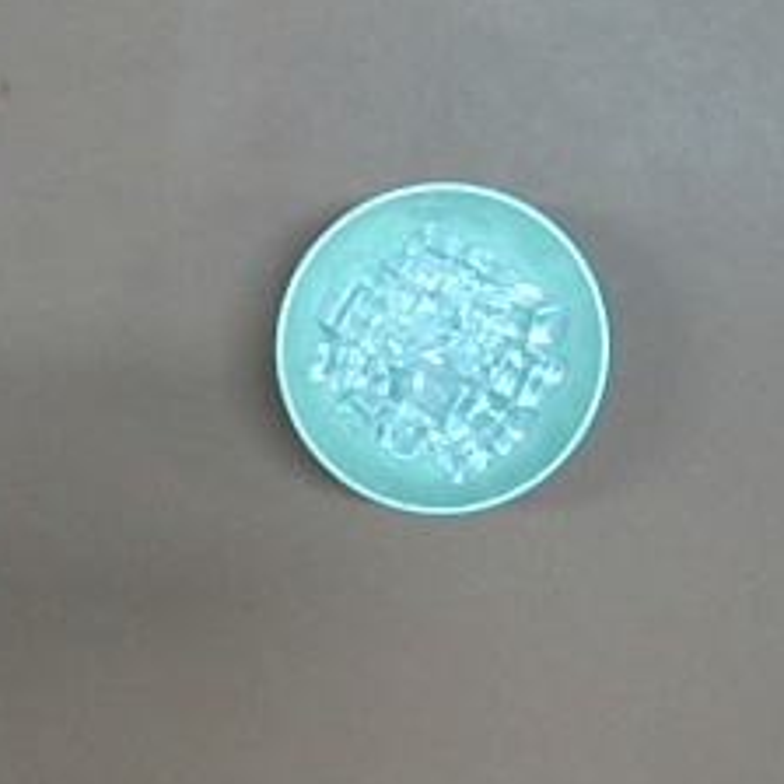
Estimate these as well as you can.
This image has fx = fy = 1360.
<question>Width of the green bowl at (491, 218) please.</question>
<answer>13.8 cm</answer>
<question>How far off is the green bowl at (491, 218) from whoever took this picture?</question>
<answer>57.0 cm</answer>
